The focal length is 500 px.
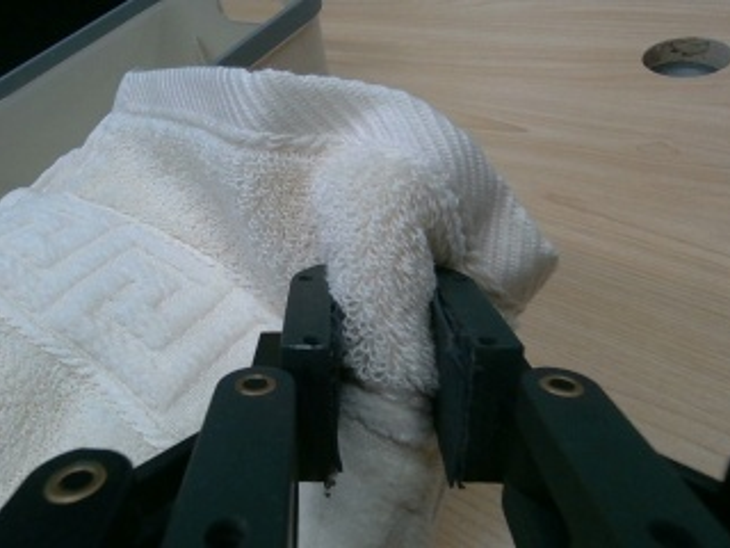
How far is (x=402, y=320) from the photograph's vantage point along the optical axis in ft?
0.288

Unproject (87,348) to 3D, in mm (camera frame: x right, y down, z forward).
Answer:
(-55, 15, 95)

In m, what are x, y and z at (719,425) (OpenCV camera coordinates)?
(0.127, 0.055, 0.185)

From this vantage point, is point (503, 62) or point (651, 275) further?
point (503, 62)

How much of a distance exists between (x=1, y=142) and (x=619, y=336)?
429 millimetres

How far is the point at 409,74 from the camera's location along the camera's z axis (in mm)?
397

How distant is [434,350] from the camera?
8.9cm

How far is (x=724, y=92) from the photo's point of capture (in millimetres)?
304

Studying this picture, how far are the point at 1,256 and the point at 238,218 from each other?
6.1cm

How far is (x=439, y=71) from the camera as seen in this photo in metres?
0.391

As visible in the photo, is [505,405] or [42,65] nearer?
[505,405]

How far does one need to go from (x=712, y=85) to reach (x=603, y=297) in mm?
181

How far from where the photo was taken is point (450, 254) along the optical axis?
99 mm

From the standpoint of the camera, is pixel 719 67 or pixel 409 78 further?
pixel 409 78

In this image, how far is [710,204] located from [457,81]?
194mm

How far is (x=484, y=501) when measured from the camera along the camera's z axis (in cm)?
18.2

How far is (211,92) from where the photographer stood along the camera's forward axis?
12.8 centimetres

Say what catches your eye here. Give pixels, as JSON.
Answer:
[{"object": "towel", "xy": [197, 254]}]
